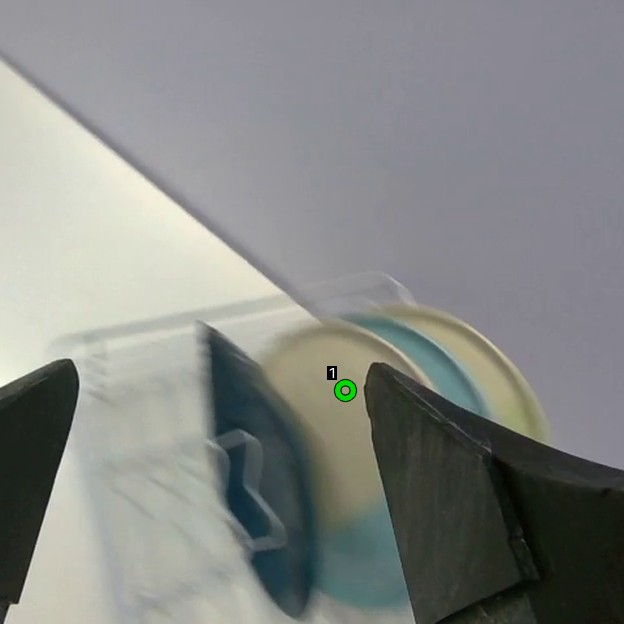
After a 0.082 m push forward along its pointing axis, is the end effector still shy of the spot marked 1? Yes.
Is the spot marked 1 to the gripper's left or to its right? Right.
